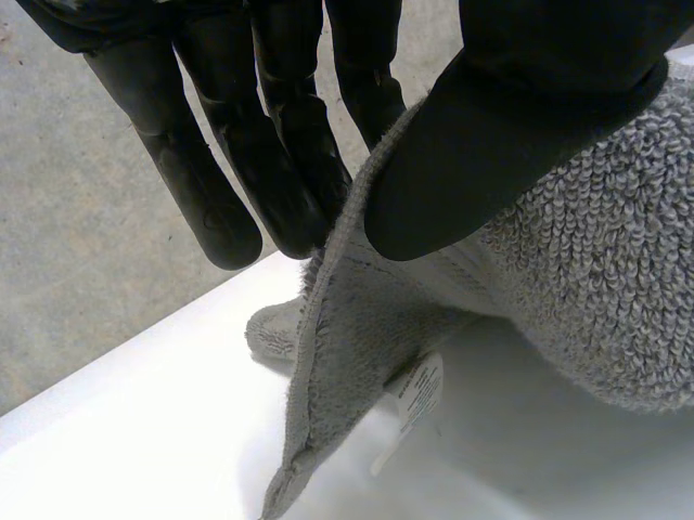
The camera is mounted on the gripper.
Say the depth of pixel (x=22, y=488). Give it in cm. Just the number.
36.3
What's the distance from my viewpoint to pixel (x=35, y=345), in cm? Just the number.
57.7
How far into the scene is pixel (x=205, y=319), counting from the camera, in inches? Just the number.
21.4
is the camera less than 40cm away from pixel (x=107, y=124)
no
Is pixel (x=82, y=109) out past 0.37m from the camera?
yes
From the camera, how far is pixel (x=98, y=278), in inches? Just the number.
23.5
